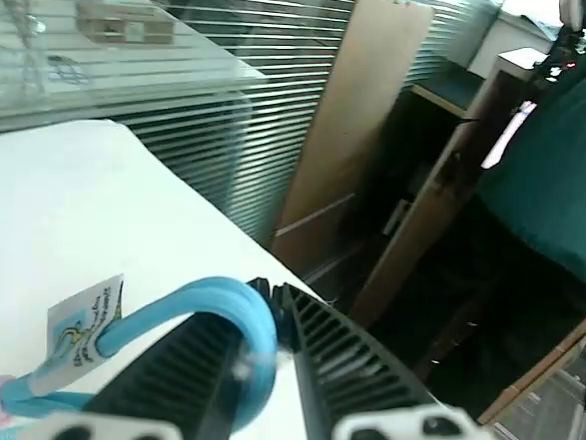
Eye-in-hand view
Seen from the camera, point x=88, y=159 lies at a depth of 0.659 m.
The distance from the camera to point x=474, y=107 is 1.028 m.
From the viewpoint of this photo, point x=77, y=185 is 0.609 m away.
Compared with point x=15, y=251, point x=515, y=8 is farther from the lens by 1.157 m.
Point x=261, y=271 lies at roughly 0.589 m from the camera.
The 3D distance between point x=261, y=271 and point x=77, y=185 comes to 0.274 m.
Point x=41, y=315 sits 0.441 m from the camera.
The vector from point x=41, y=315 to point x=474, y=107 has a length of 0.950 m.
